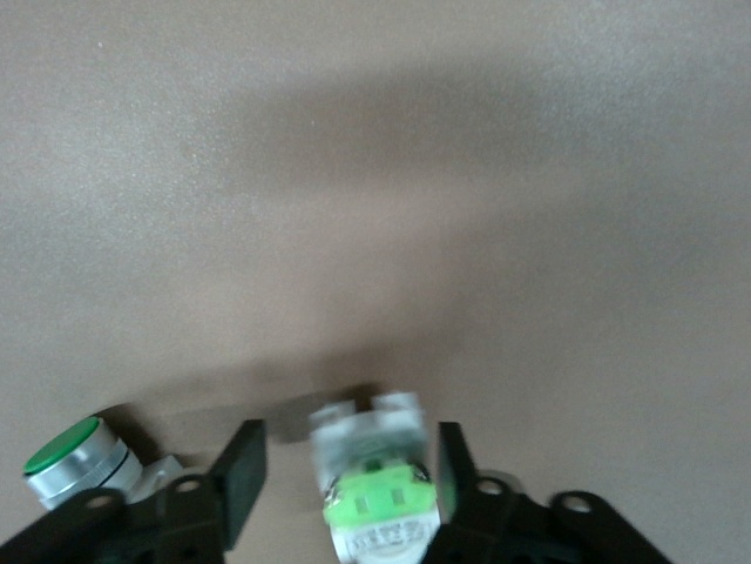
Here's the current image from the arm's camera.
### Is the green round cap at column 61, row 444 positioned to the left or right of the gripper in this frame? Tell me briefly.
Confirmed: left.

### how far to strafe and how far to raise or lower to aim at the red button at column 373, row 487
Tell me briefly.
Move the gripper 0.9cm right and 0.1cm down.

### Along the gripper's own up/down axis, how far is the green round cap at column 61, row 444 from the gripper's pointing line? Tell me briefly.
Moving 1.1cm up aligns it.

